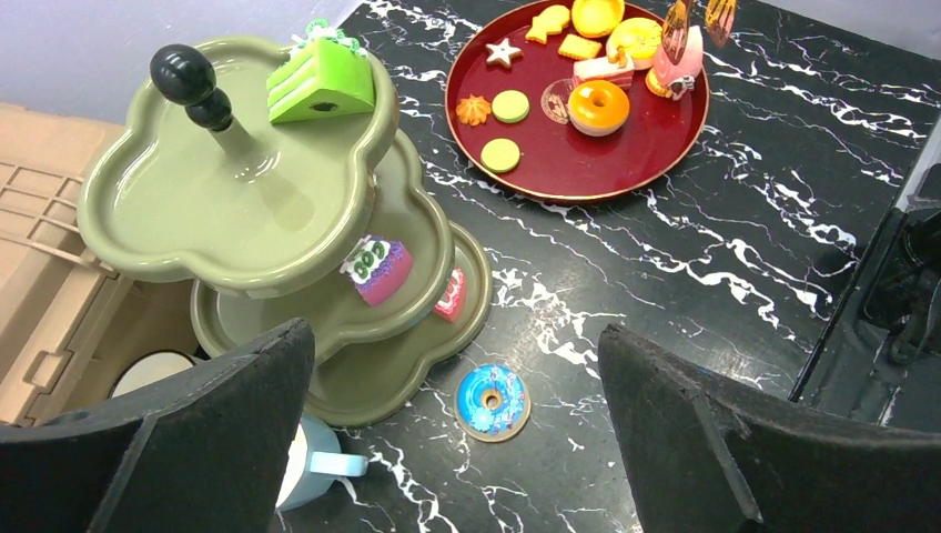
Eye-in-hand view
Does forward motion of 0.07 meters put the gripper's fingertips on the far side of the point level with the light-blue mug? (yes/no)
Yes.
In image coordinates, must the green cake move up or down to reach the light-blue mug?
down
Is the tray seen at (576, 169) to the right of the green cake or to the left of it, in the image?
right
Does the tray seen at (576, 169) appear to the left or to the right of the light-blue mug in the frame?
right
